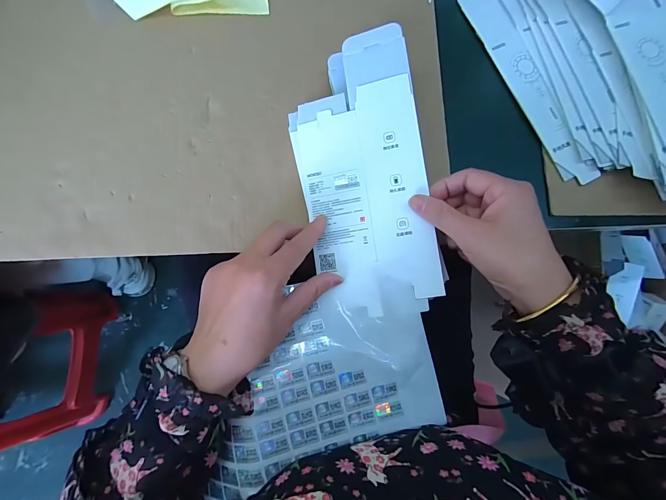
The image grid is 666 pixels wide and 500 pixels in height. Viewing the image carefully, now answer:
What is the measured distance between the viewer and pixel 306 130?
1.097ft

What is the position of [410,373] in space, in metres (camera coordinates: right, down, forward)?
(0.072, 0.115, 0.298)

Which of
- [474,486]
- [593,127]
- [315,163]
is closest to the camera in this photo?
[474,486]

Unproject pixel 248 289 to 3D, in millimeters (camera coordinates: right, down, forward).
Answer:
(-66, 31, 249)

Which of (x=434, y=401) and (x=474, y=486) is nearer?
(x=474, y=486)

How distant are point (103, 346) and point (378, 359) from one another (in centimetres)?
106.1

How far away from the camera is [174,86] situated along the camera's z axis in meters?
0.357

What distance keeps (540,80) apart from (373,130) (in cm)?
24.7

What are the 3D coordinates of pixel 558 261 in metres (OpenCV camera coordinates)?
(0.173, 0.008, 0.245)

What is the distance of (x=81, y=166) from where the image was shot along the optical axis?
33.3cm

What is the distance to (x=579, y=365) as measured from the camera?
0.844ft

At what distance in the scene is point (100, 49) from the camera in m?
0.353

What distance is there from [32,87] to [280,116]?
25.7 cm

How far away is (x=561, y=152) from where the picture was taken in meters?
0.381

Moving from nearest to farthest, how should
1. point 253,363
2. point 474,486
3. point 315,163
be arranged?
point 474,486 → point 253,363 → point 315,163

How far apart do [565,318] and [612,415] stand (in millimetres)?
106

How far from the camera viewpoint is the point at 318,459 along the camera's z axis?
0.788ft

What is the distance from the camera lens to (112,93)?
34.7 cm

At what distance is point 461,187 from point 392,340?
0.510ft

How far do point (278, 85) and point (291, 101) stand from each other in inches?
0.96

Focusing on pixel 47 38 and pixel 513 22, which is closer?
pixel 47 38

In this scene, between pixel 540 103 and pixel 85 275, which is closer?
pixel 540 103

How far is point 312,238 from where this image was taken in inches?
11.95
